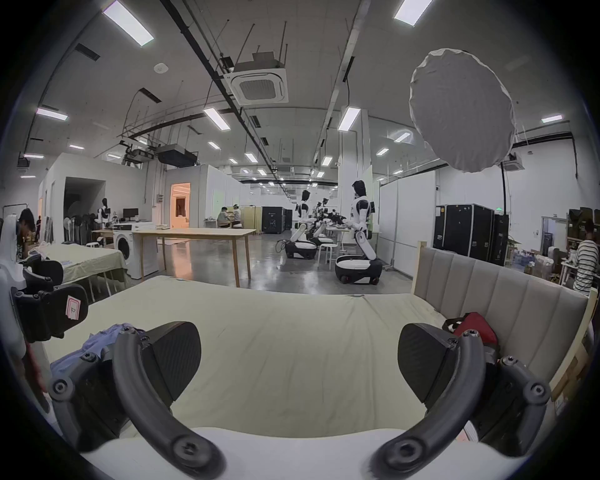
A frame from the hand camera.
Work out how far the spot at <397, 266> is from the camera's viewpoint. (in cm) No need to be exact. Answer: Somewhere near 297 centimetres.
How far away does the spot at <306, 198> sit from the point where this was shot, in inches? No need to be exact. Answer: About 154 inches.
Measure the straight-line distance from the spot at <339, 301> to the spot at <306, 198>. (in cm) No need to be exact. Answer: approx 319 centimetres
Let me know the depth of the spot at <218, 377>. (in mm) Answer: Looks like 397 millimetres.
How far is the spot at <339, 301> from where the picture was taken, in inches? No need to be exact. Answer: Looks like 40 inches.
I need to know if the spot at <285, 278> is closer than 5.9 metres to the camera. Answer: Yes.
